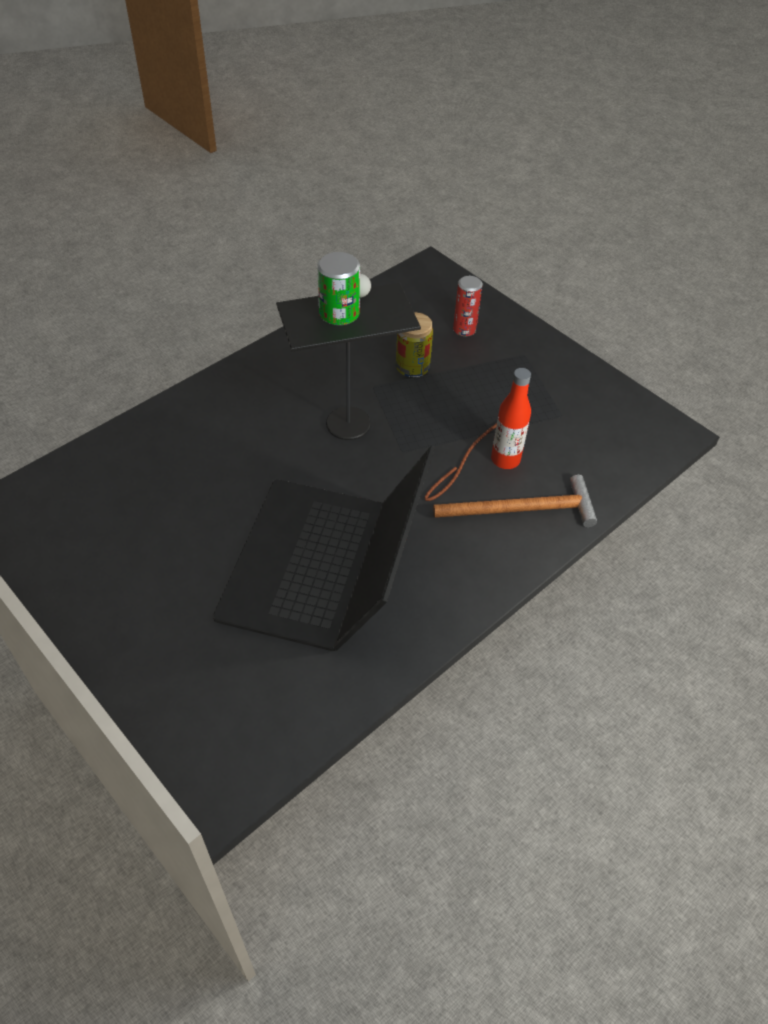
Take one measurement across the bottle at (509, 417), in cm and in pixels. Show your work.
True span ~ 5.8 cm
Endpoints: (498, 415), (528, 421)
Span in pixels = sqrt((528 - 498)**2 + (421 - 415)**2) = 31 px
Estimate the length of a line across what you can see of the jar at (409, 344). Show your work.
True span ~ 7.2 cm
Endpoints: (397, 343), (431, 346)
Span in pixels = sqrt((431 - 397)**2 + (346 - 343)**2) = 34 px
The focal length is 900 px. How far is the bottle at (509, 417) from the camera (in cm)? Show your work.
Depth = focal length * true span / span in pixels = 900 * 5.8 / 31 = 168.4 cm
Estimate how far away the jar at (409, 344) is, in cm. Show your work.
Depth = focal length * true span / span in pixels = 900 * 7.2 / 34 = 190.6 cm
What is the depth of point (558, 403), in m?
1.926
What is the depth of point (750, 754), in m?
2.222
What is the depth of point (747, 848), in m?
2.079
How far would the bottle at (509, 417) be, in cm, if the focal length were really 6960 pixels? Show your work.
Depth = focal length * true span / span in pixels = 6960 * 5.8 / 31 = 1302.2 cm
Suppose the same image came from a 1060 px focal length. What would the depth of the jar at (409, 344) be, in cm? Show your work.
Depth = focal length * true span / span in pixels = 1060 * 7.2 / 34 = 224.5 cm
